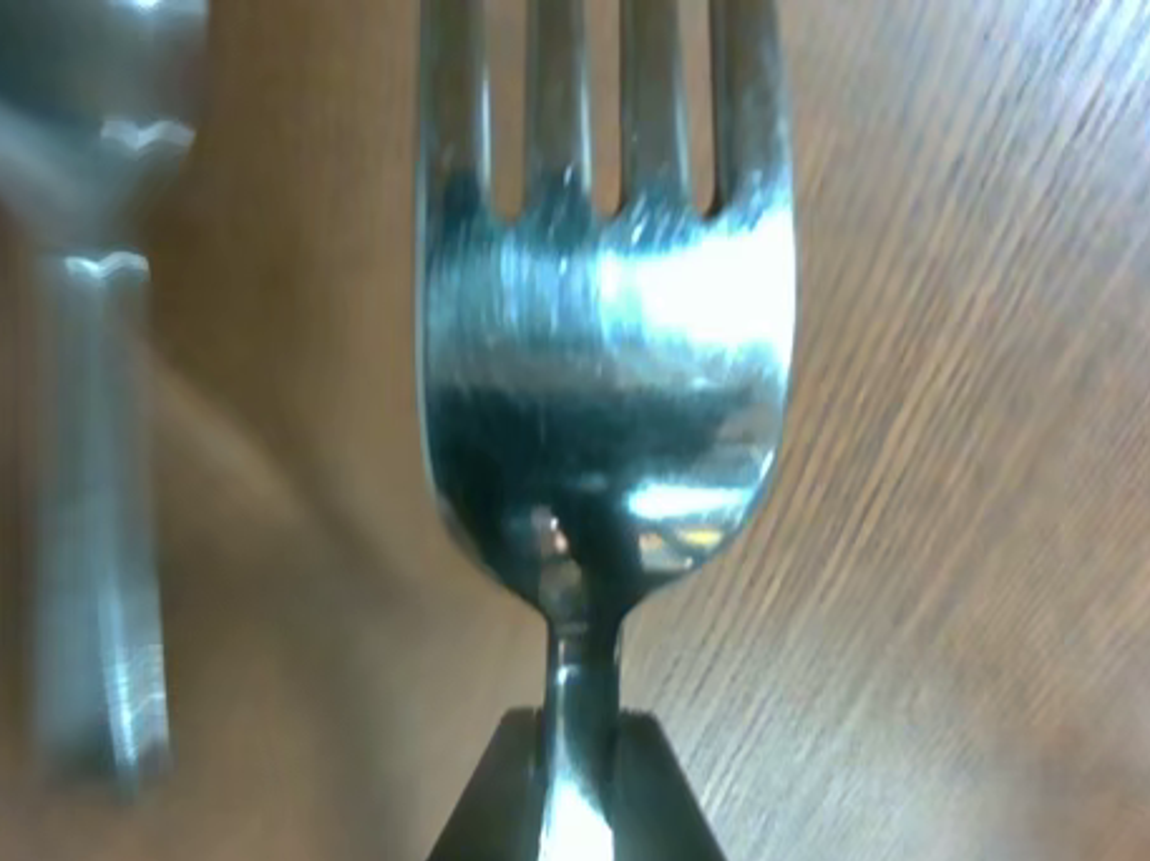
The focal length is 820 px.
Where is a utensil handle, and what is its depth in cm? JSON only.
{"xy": [96, 607], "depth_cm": 14.2}
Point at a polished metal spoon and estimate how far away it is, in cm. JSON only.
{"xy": [41, 84], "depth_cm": 10.1}
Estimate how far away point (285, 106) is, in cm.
10.3
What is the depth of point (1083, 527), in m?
0.138
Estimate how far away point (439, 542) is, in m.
0.136
